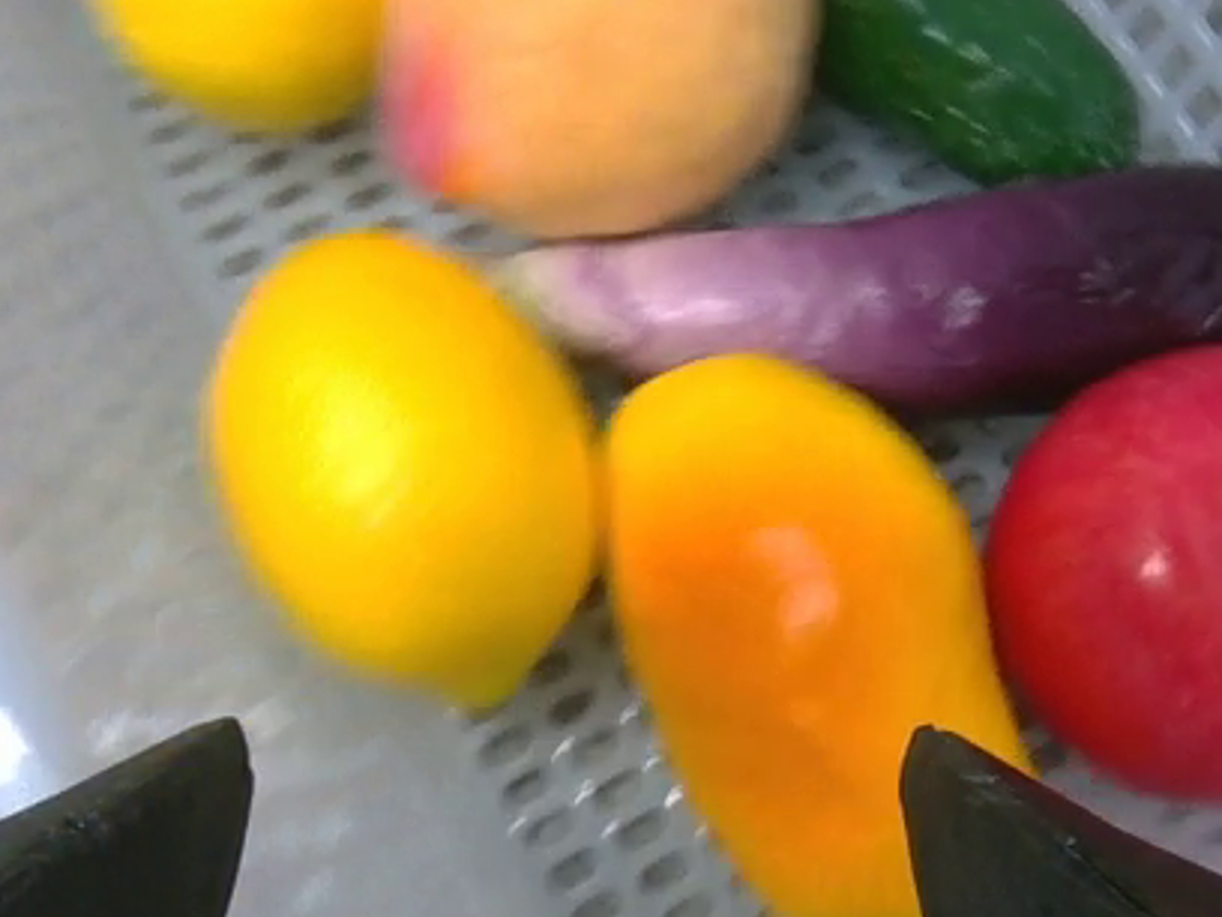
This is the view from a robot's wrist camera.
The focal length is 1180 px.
After a left-right flip of the image, is the eggplant to the right or left of the yellow fruit located at column 402, row 459?
A. left
B. right
A.
Suppose something hits the yellow fruit located at column 402, row 459 on the side opposite the cucumber. Does the yellow fruit located at column 402, row 459 move right or left in the image?
A. left
B. right
B.
If the two vertical halves of the frame changed places, would the cucumber be found to the left of the centre line?
A. yes
B. no
A.
To drag a selection box from the center of the eggplant to the center of the yellow fruit located at column 402, row 459 in top-origin pixel coordinates, would the y displacement be positive or negative?
A. negative
B. positive
B.
For a narrow frame that holds only half the photo, left or right, which half should go in so the eggplant is included?
A. right
B. left
A.
